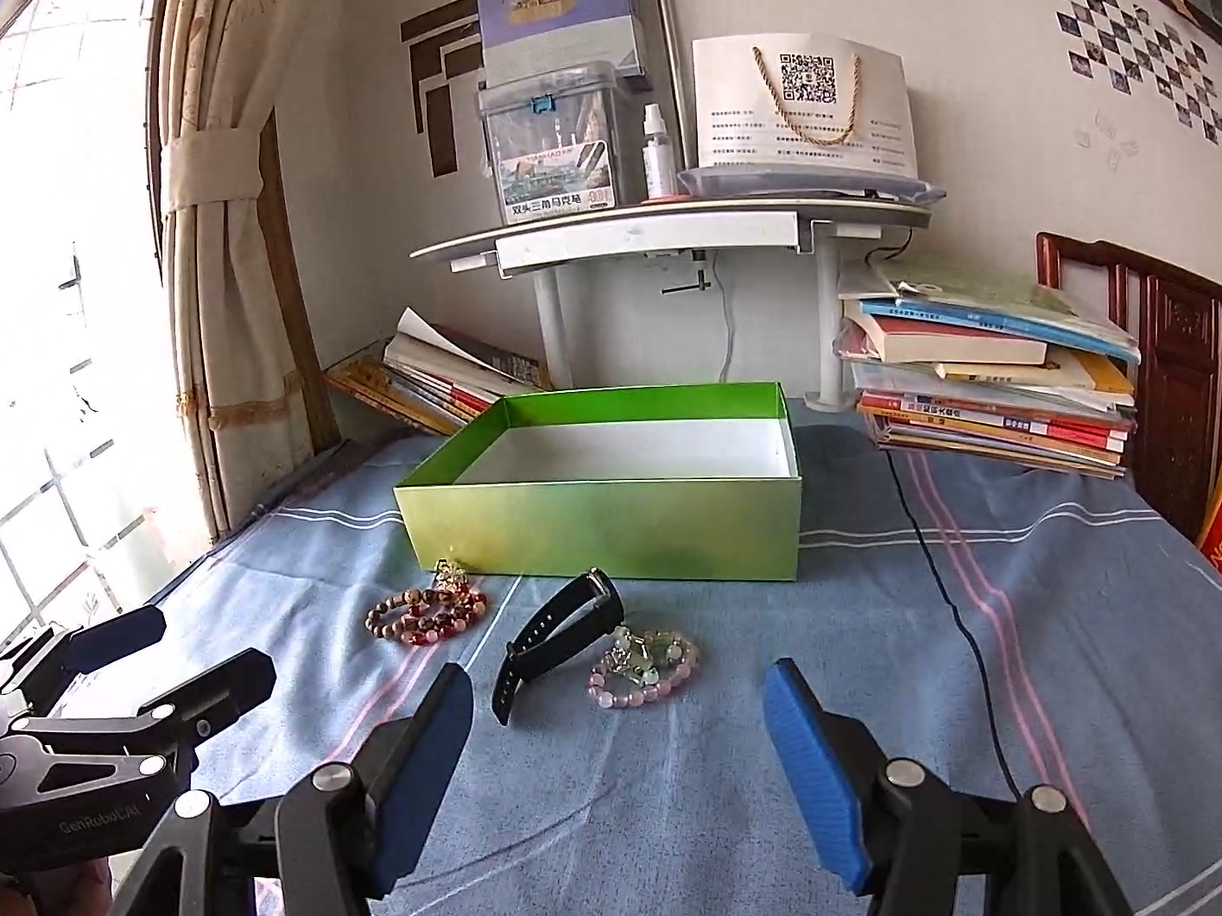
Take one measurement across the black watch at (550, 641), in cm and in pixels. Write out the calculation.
Physical span ≈ 9.0 cm
Edge pixels: (492, 693), (613, 586)
Span in pixels = √((613 - 492)² + (693 - 586)²) = 162 px
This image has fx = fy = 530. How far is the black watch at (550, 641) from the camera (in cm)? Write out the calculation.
Depth = focal length · physical span / span in pixels = 530 · 9.0 / 162 = 29.4 cm
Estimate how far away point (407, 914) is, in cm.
16.5
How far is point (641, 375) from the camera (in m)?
0.721
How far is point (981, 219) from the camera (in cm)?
48.3
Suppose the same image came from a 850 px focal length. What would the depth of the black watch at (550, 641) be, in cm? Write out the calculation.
Depth = focal length · physical span / span in pixels = 850 · 9.0 / 162 = 47.2 cm
